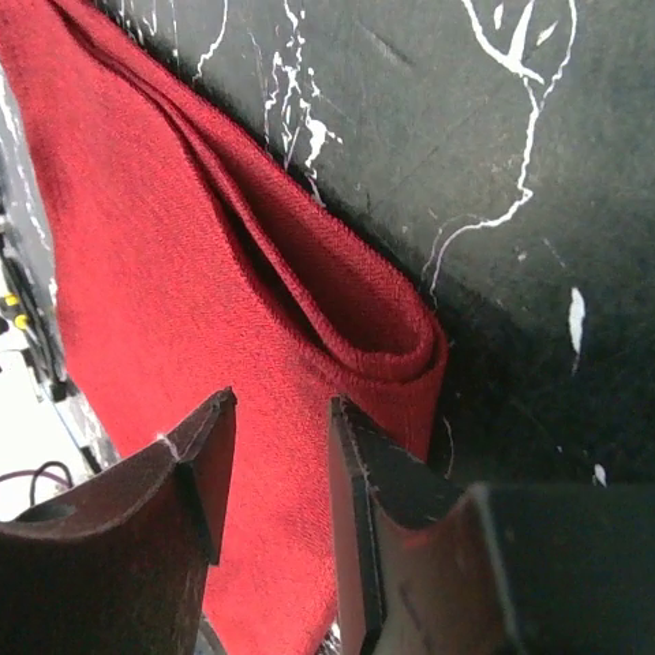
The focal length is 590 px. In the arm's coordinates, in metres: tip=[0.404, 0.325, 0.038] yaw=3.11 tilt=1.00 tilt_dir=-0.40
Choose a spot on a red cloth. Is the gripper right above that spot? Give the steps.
Red cloth: pixel (224, 287)
Going straight down, the gripper lands at: (314, 387)
Offset right in the picture ≈ -0.043 m
Offset up in the picture ≈ 0.012 m
Picture right, in the arm's axes = (cos(yaw), sin(yaw)) = (cos(3.11), sin(3.11)) = (-1.000, 0.032)
Picture up, in the arm's axes = (-sin(yaw), cos(yaw)) = (-0.032, -1.000)
Move = offset right * picture right + offset up * picture up = -0.043 * (-1.000, 0.032) + 0.012 * (-0.032, -1.000) = (0.043, -0.013) m
New position = tip + move = (0.404, 0.325) + (0.043, -0.013) = (0.447, 0.312) m
Distance to move = sqrt(0.043^2 + (-0.013)^2) = 0.045 m
Lined up (within 0.02 m)? 0.045 >= 0.02, so no
